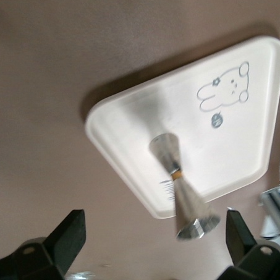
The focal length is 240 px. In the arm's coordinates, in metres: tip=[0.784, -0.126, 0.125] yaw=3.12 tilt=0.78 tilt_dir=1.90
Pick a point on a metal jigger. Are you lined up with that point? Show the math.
Metal jigger: pixel (178, 188)
Going straight down, the gripper lands at: (120, 111)
Error right in the image ≈ 0.038 m
Error up in the image ≈ -0.065 m
Image right, in the arm's axes = (cos(yaw), sin(yaw)) = (cos(3.12), sin(3.12)) = (-1.000, 0.022)
Image up, in the arm's axes = (-sin(yaw), cos(yaw)) = (-0.022, -1.000)
Move = error right × image right + error up × image up = 0.038 × (-1.000, 0.022) + (-0.065) × (-0.022, -1.000) = (-0.037, 0.066) m
New position = tip + move = (0.784, -0.126) + (-0.037, 0.066) = (0.747, -0.060) m
Length of the move = √((-0.037)² + 0.066²) = 0.076 m
Lined up (within 0.02 m)? 0.076 ≥ 0.02, so no
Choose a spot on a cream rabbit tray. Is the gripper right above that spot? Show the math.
Cream rabbit tray: pixel (249, 144)
Going straight down, the gripper lands at: (120, 111)
Error right in the image ≈ 0.184 m
Error up in the image ≈ -0.124 m
Image right, in the arm's axes = (cos(yaw), sin(yaw)) = (cos(3.12), sin(3.12)) = (-1.000, 0.022)
Image up, in the arm's axes = (-sin(yaw), cos(yaw)) = (-0.022, -1.000)
Move = error right × image right + error up × image up = 0.184 × (-1.000, 0.022) + (-0.124) × (-0.022, -1.000) = (-0.181, 0.128) m
New position = tip + move = (0.784, -0.126) + (-0.181, 0.128) = (0.603, 0.002) m
Length of the move = √((-0.181)² + 0.128²) = 0.222 m
Lined up (within 0.02 m)? 0.222 ≥ 0.02, so no
